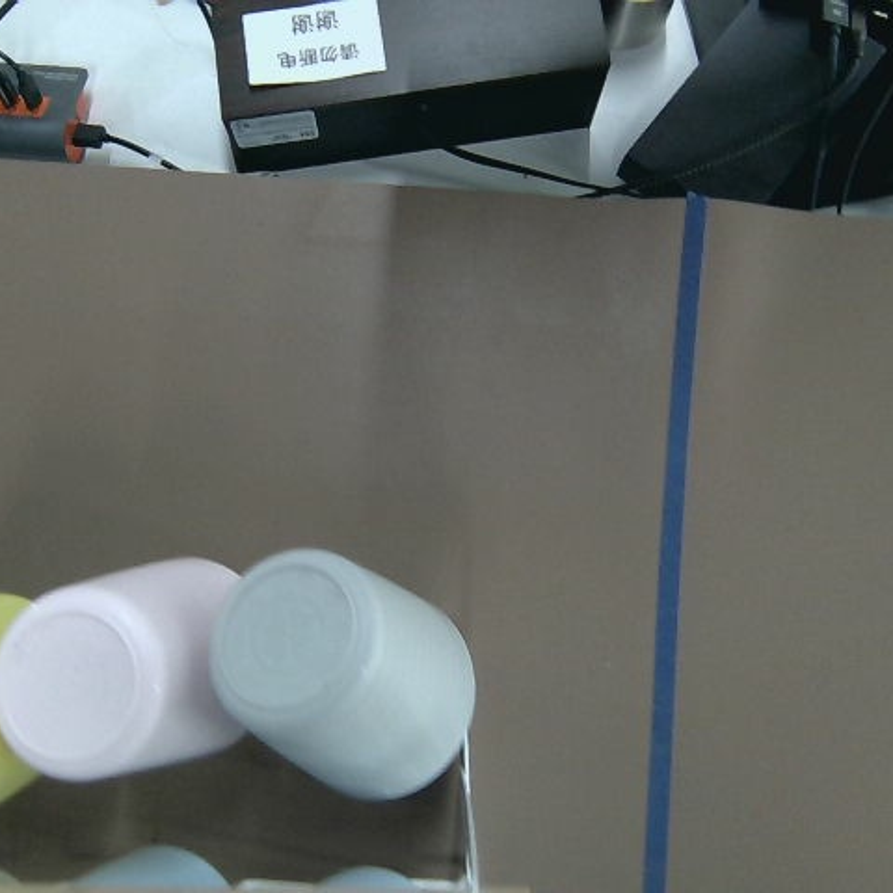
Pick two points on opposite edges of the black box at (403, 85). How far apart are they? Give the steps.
Real size: about 22.3 cm
Edge pixels: (220, 85), (601, 85)
Size in pixels = 601 - 220 = 381 px
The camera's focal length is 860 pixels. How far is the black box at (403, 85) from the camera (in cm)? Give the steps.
Distance = focal length * real size / size in pixels = 860 * 22.3 / 381 = 50.3 cm
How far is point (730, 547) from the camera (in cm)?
40.5
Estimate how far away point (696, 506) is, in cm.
40.9
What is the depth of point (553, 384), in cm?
42.3
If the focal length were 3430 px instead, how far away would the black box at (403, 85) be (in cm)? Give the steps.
Distance = focal length * real size / size in pixels = 3430 * 22.3 / 381 = 200.8 cm
